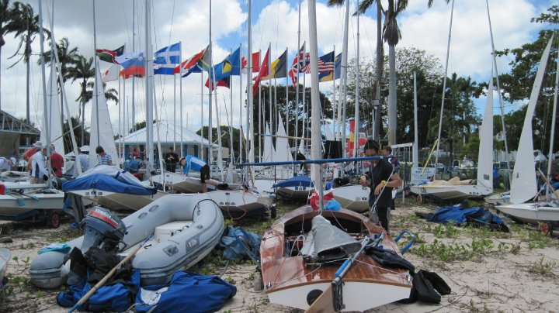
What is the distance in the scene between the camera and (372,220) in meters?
5.76

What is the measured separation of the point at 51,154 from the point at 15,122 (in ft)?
69.4

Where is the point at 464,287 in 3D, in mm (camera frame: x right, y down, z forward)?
(2253, 1592, 5000)

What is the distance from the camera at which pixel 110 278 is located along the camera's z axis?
4.57m

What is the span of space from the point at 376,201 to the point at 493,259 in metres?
2.19

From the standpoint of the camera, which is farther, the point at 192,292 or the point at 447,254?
the point at 447,254

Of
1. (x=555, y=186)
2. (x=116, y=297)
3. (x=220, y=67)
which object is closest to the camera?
(x=116, y=297)

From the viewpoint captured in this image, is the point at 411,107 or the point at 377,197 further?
the point at 411,107

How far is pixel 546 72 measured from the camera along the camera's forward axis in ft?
61.0

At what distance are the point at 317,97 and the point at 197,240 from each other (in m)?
3.06

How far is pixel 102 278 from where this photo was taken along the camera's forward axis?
179 inches

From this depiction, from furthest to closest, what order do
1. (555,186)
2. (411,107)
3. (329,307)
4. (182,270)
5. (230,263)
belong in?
(411,107) → (555,186) → (230,263) → (182,270) → (329,307)

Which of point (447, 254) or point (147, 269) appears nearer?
point (147, 269)

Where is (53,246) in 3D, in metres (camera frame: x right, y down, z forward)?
(-2.82, 1.13, 5.14)

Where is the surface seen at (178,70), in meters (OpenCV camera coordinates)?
(-4.26, -3.63, 17.39)

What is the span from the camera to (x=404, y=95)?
36844 mm

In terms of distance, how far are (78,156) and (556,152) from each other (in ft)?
78.2

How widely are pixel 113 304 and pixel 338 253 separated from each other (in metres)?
2.36

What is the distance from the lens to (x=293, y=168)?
15094mm

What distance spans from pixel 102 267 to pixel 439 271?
4362mm

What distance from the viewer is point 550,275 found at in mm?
5477

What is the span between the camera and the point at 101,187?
338 inches

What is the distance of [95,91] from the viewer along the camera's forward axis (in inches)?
583
